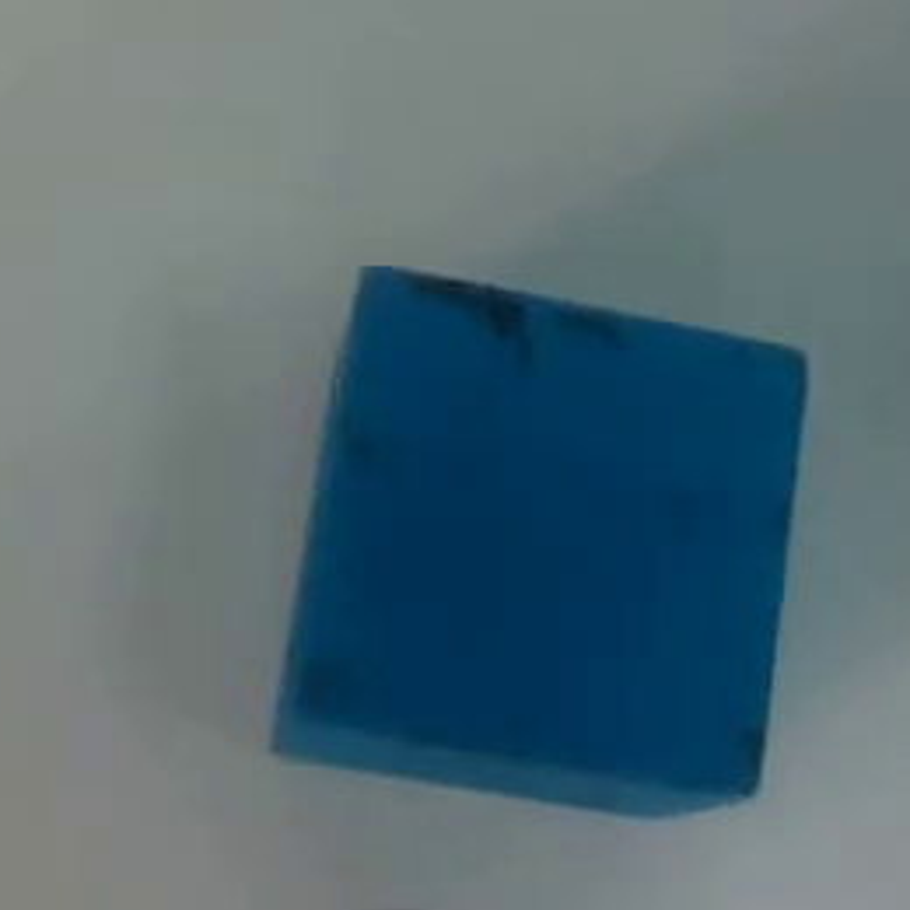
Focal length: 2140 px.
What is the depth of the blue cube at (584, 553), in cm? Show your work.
Actual span ≈ 4.9 cm
Opposite edges: (312, 509), (785, 587)
Span in pixels = sqrt((785 - 312)^2 + (587 - 509)^2) = 479 px
Depth = focal length * actual span / span in pixels = 2140 * 4.9 / 479 = 21.9 cm
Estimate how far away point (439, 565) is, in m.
0.214
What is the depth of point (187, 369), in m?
0.267
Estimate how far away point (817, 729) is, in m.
0.268
